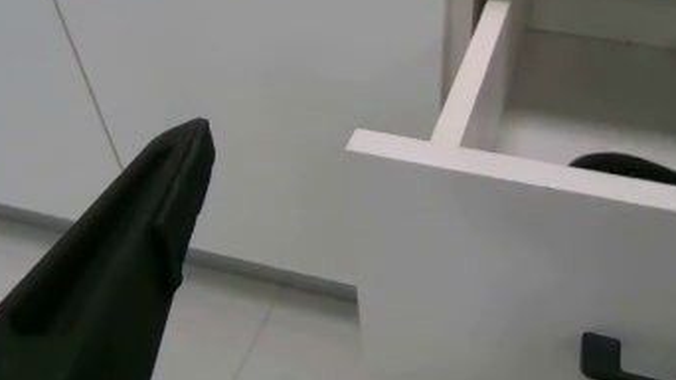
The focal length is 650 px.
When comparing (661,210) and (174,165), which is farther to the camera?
(661,210)

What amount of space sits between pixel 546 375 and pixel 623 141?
266mm

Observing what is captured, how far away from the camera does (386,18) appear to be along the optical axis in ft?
1.708

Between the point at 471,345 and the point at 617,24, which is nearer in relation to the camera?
the point at 471,345

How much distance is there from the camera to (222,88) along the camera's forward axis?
2.064 feet

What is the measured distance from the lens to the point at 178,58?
62.5cm

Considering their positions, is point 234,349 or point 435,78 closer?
point 435,78

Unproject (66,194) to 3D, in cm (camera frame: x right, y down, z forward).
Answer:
(-32.3, 0.6, 82.3)

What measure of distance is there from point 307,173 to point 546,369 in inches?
13.49

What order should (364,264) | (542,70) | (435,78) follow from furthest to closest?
(542,70)
(435,78)
(364,264)

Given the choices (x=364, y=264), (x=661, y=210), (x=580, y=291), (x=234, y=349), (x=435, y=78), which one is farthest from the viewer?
(x=234, y=349)

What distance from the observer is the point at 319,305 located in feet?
2.760

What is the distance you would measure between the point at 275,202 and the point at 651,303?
17.69 inches

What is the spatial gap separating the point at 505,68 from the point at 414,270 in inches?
9.34

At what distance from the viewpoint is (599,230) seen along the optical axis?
0.299 metres

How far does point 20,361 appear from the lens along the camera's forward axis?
0.260 feet

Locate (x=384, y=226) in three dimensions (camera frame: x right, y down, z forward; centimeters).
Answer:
(2.5, 2.0, 34.6)

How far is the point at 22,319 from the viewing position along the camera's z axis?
3.40 inches

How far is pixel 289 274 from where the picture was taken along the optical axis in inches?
33.50

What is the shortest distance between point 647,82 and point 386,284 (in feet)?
1.292

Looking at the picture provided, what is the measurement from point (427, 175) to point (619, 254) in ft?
0.334

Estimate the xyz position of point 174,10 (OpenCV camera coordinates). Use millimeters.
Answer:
(-142, -158, 592)

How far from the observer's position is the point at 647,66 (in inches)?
24.54
